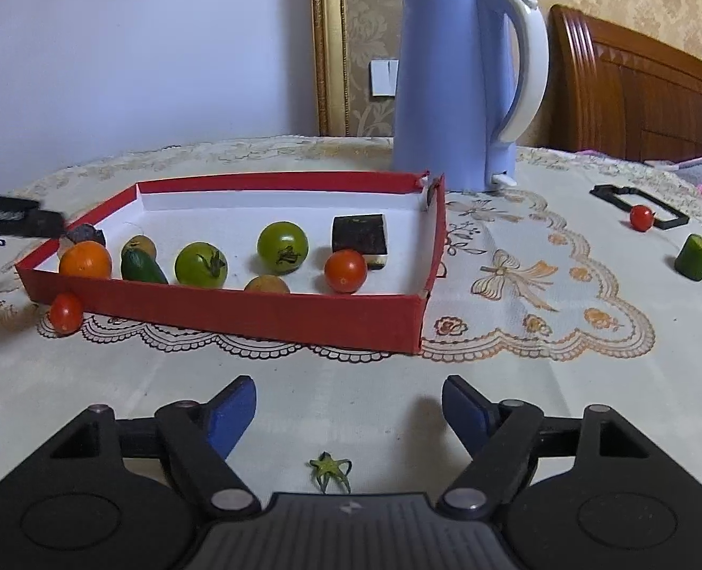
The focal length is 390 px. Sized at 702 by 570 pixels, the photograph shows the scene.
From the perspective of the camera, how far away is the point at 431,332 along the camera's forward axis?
0.698 feet

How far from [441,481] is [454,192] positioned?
1.079 feet

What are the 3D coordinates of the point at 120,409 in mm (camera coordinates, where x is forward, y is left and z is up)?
(167, 114, -62)

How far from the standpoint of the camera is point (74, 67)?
0.807m

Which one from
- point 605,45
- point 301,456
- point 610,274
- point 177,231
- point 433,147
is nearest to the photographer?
point 301,456

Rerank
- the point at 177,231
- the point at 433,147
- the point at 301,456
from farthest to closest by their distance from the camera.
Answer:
the point at 433,147 > the point at 177,231 > the point at 301,456

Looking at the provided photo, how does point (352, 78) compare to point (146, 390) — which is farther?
point (352, 78)

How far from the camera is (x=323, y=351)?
203 millimetres

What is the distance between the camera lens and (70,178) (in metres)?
0.612

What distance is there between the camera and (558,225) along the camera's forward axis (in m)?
0.332

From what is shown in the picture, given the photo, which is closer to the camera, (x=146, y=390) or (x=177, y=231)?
(x=146, y=390)

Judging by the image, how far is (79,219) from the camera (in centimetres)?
31.0

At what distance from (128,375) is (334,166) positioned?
390 mm

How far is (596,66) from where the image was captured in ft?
2.622

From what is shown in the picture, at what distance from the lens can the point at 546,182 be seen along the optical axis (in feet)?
1.471

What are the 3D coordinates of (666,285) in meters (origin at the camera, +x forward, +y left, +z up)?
(0.239, -0.247, 0.000)

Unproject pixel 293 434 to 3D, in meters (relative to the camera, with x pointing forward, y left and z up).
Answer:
(0.158, 0.024, -0.063)

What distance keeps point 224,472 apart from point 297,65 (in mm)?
1036

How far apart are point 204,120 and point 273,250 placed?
879 mm

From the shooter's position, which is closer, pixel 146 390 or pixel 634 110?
pixel 146 390

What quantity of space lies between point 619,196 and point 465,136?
0.755ft

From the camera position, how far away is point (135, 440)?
0.081 metres

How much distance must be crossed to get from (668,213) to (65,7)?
1.454m
